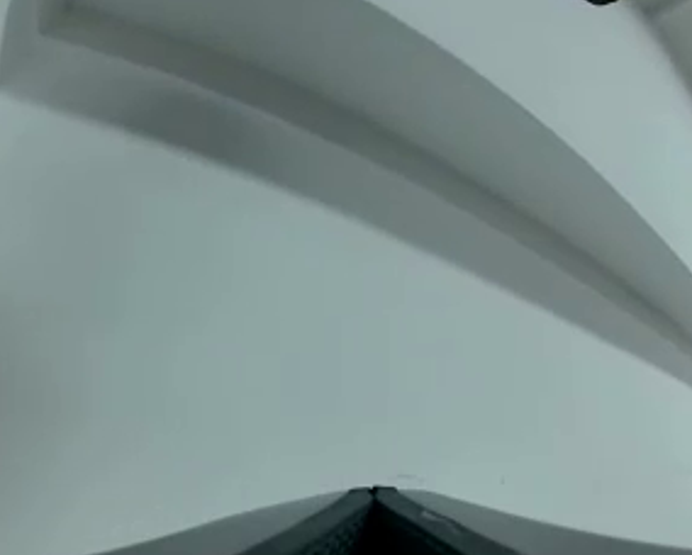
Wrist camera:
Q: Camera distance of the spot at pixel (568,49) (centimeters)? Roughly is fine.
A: ~53 centimetres
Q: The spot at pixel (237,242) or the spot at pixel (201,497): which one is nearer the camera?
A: The spot at pixel (201,497)
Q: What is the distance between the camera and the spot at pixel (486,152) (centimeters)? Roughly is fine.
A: ~45 centimetres
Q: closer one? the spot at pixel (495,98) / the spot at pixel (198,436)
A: The spot at pixel (198,436)
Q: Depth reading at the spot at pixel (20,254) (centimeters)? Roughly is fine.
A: ~27 centimetres
